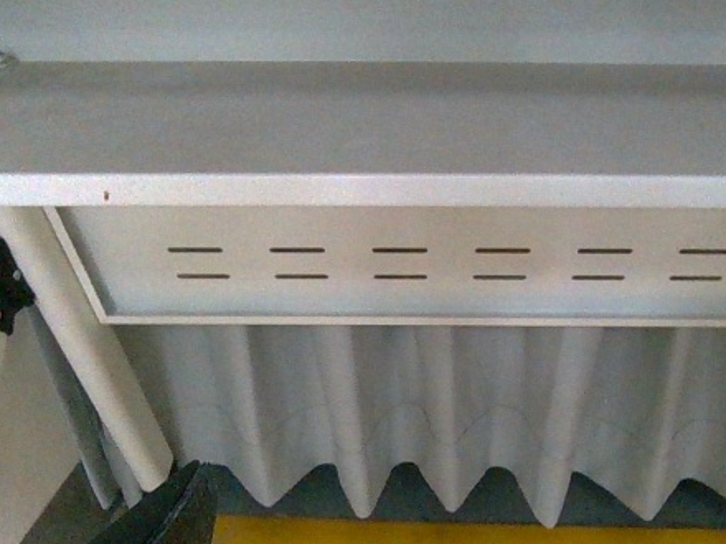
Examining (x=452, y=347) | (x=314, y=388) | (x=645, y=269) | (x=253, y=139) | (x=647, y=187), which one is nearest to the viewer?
(x=647, y=187)

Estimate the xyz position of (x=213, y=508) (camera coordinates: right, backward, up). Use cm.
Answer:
(-2.3, -10.1, -3.7)

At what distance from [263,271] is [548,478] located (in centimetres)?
39.8

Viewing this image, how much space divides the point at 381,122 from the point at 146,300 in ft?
0.810

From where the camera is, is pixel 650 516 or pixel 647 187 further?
pixel 650 516

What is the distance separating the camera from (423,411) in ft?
2.308

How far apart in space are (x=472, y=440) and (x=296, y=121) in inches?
16.55

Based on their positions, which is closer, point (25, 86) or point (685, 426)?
point (25, 86)

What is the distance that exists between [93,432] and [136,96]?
15.68 inches

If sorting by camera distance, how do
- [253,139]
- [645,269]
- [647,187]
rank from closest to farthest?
[647,187]
[253,139]
[645,269]

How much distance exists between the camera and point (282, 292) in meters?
0.558

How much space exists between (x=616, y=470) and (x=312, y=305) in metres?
0.433

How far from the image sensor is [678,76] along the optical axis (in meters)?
0.521

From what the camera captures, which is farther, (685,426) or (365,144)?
(685,426)

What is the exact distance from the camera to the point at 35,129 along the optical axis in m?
0.447

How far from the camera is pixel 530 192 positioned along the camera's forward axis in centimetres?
38.8

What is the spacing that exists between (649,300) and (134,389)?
0.472 metres

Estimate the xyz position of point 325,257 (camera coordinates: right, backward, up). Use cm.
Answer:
(-2.9, -53.3, 1.1)

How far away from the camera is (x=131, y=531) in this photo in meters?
0.081

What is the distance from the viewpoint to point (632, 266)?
0.493 m

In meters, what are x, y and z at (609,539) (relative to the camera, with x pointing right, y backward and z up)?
(0.296, -0.747, -0.321)

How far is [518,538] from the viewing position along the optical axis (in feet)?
2.490

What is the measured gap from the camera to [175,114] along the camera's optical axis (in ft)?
1.513
